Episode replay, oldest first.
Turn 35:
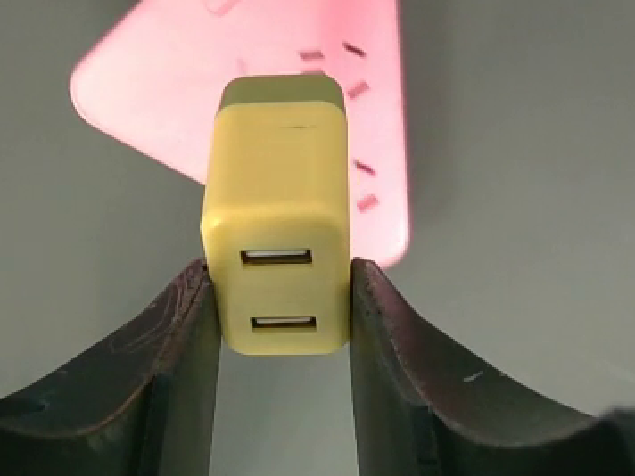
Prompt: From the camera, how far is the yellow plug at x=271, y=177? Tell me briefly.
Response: That's 12.7 cm.

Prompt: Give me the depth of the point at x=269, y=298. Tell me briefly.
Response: Maybe 11.9 cm.

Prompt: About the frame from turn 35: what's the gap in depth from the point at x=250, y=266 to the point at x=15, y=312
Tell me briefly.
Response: Estimated 24.2 cm.

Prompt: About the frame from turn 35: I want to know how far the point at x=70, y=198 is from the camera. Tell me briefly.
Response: Around 32.9 cm.

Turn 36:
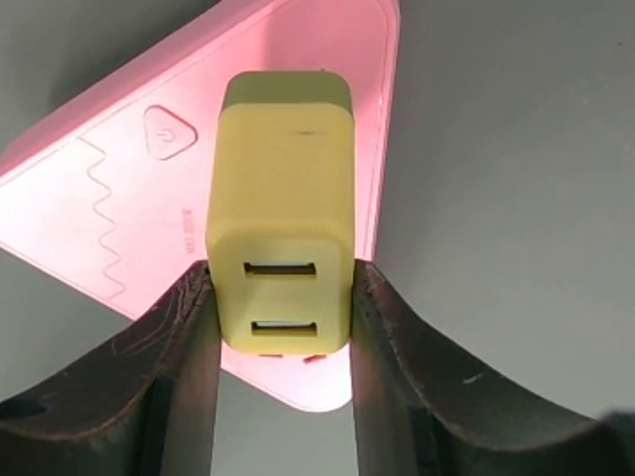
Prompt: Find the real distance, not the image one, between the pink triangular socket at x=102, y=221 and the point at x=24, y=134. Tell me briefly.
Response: About 3.7 cm, straight-line.

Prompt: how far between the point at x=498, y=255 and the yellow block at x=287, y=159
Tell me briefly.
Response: I'd say 11.4 cm.

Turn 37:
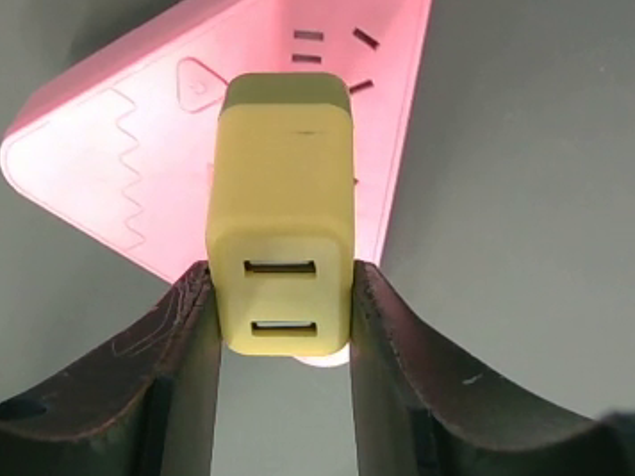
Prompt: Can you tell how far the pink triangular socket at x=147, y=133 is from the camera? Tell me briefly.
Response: Roughly 18.6 cm.

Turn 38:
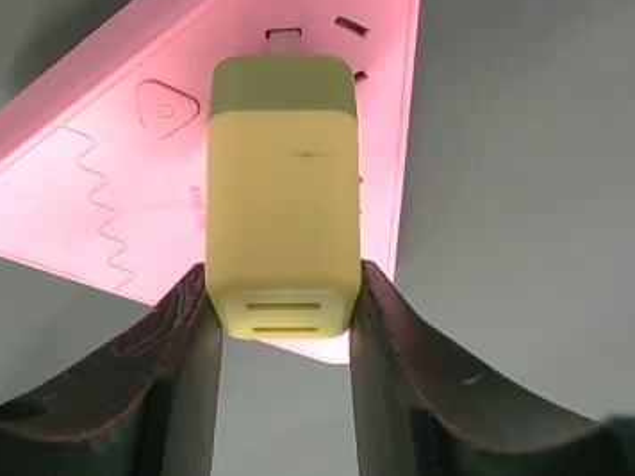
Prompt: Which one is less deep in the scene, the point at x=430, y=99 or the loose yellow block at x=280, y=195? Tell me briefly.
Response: It's the loose yellow block at x=280, y=195.

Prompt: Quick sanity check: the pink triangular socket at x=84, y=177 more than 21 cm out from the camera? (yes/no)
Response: no

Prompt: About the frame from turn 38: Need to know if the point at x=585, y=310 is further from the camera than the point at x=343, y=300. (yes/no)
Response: yes

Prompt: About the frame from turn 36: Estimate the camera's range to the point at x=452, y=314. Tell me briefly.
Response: Roughly 24.2 cm from the viewpoint.

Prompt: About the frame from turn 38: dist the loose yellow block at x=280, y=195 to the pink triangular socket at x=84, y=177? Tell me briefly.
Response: The distance is about 6.2 cm.

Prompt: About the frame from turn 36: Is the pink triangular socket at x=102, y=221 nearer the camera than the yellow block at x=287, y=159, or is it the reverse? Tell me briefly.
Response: the yellow block

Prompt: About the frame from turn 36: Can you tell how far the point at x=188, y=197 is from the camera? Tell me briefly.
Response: It's roughly 18.4 cm from the lens.

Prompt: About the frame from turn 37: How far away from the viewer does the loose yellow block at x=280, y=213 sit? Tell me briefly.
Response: I'd say 12.2 cm.

